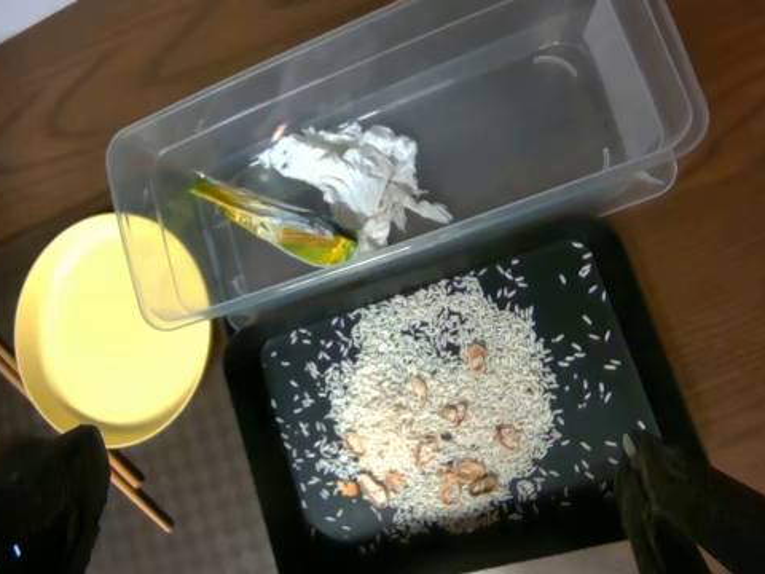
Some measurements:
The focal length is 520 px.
lateral gap from the gripper to the black tray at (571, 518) (centimeters): 13.8 to the right
the yellow plate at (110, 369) axial distance ahead of gripper (centimeters): 28.7
the black tray along-axis offset from the jaw tips (centimeters): 16.7
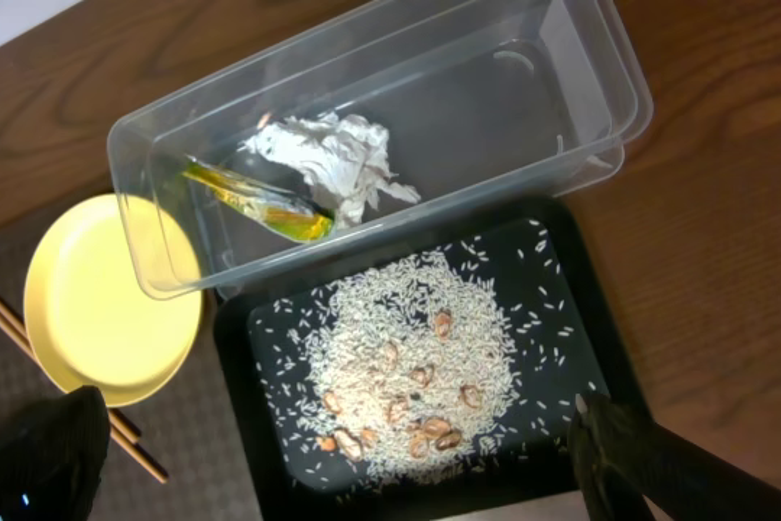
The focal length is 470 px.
lateral gap from the gripper to the plate at (110, 335) (centimeters): 20.5 to the left
the plate at (110, 335) axial distance ahead of gripper (centimeters): 28.6
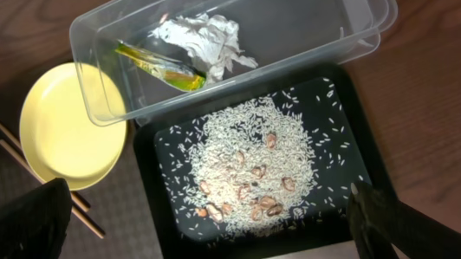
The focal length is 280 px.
lateral gap from the gripper to the black tray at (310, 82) (centimeters): 12.8 to the right
the plate at (72, 147) axial distance ahead of gripper (centimeters): 28.6
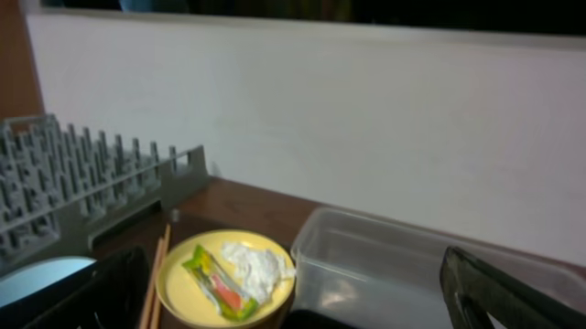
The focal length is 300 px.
lateral gap from the gripper to the plate at (181, 296) (centimeters): 14.2 to the left
the plate at (181, 296) axial distance ahead of gripper (centimeters): 20.3
